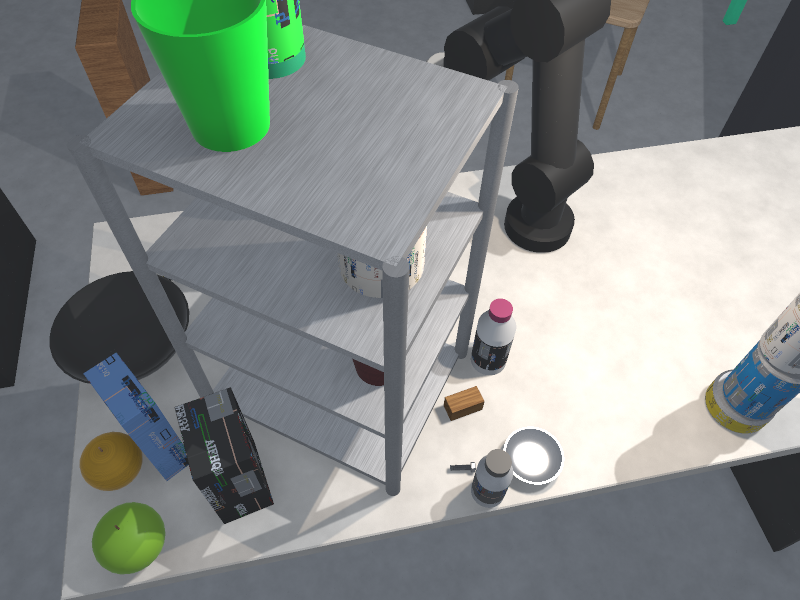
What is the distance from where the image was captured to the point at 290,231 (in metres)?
0.481

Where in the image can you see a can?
[759,386]

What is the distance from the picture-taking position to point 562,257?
1.059 metres

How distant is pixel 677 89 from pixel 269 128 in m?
2.598

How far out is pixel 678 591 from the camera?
5.136ft

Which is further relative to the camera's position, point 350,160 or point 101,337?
point 101,337

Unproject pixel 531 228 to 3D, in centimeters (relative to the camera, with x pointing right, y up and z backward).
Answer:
(21.3, 11.6, -104.8)

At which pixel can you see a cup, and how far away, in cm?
(212,65), 44.3 cm

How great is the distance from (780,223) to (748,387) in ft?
1.412

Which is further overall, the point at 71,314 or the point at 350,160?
the point at 71,314

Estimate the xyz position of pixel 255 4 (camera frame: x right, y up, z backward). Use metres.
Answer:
(-0.106, 0.217, -0.475)

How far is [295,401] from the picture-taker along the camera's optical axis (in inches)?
35.11

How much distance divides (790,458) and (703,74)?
6.091 feet

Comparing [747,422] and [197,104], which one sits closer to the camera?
[197,104]

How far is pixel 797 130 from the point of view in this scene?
4.097 feet

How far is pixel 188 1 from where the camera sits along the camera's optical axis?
0.485 m

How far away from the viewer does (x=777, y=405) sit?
2.686 feet

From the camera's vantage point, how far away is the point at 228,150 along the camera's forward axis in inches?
20.36

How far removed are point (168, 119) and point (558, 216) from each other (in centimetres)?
66.6
